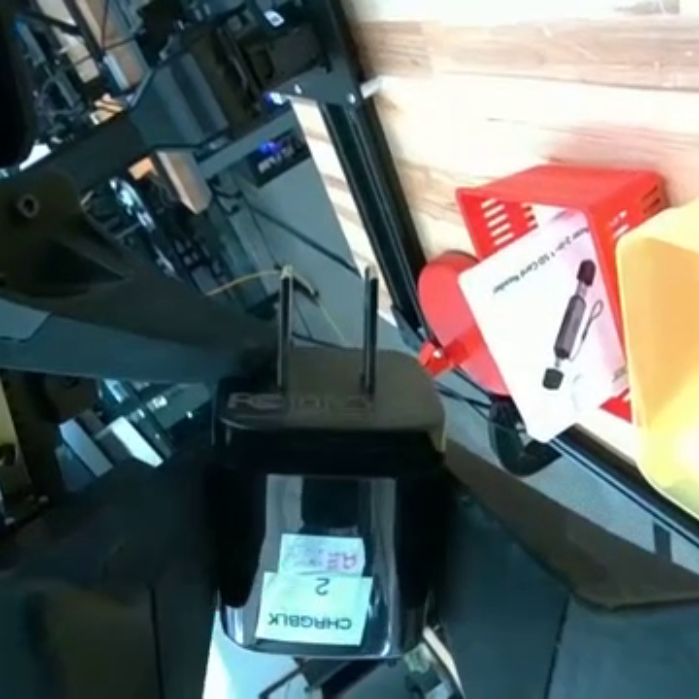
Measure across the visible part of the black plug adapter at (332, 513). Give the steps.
Real span ≈ 4.5 cm
Opposite edges: (332, 348), (332, 657)
Span in the image = 657 - 348 = 309 px
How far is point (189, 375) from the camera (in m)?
0.10
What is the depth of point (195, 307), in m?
0.11
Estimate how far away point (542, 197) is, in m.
0.34
